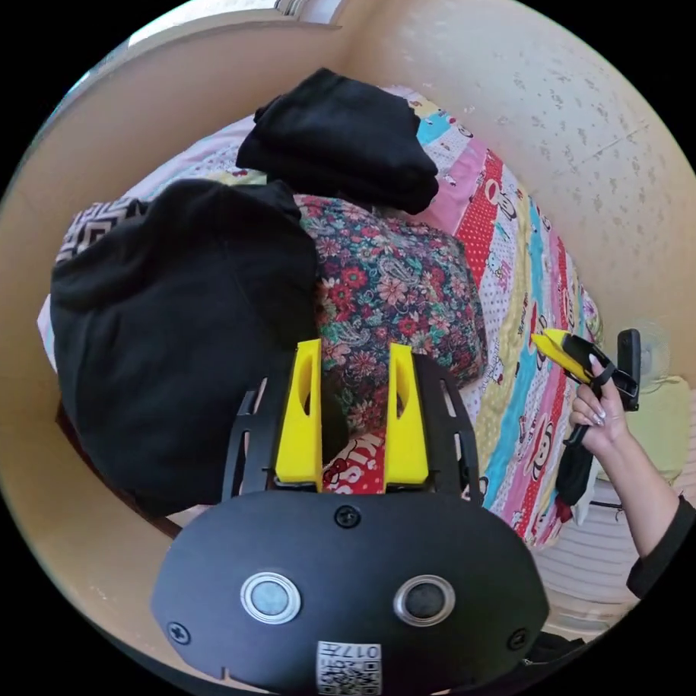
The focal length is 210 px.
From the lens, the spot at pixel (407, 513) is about 4.6 centimeters away.
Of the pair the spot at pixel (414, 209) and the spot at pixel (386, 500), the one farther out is the spot at pixel (414, 209).
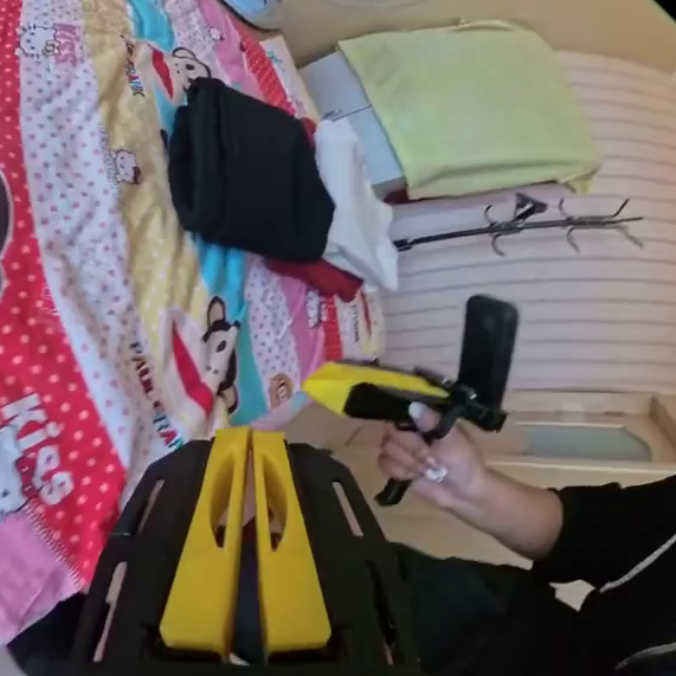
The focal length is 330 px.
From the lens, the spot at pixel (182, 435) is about 40.3 centimeters away.
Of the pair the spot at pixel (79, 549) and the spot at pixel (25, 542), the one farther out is the spot at pixel (79, 549).
